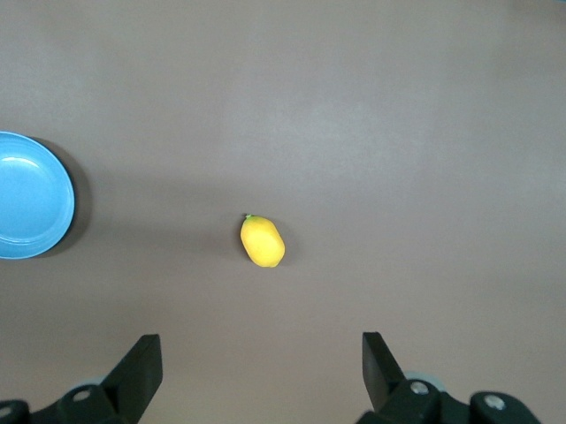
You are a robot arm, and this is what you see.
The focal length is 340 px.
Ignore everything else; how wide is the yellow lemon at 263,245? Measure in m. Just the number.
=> 0.057
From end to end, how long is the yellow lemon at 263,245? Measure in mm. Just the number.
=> 91
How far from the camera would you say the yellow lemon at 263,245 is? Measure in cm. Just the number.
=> 52.5
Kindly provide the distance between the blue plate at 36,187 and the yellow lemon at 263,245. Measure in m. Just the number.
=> 0.374
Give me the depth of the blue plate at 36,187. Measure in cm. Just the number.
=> 53.9
